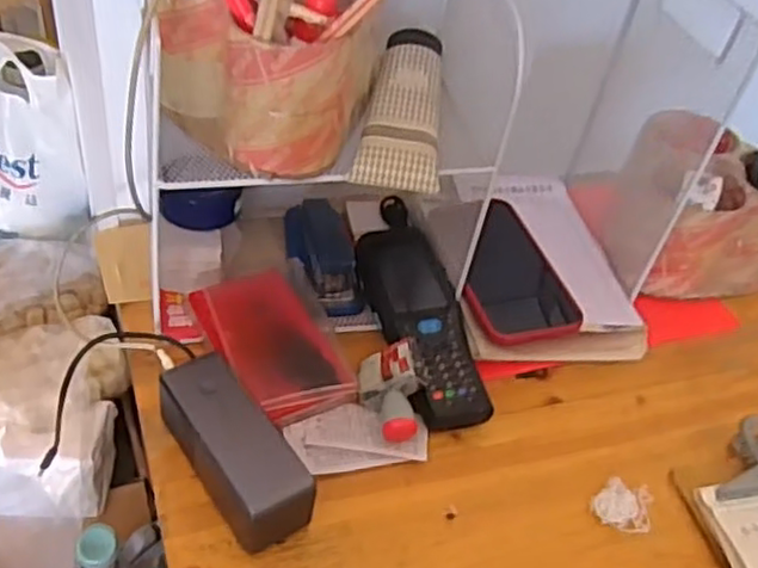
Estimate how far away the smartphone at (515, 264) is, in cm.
64.4
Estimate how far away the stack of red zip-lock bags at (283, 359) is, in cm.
61.8
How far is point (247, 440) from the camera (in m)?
0.508
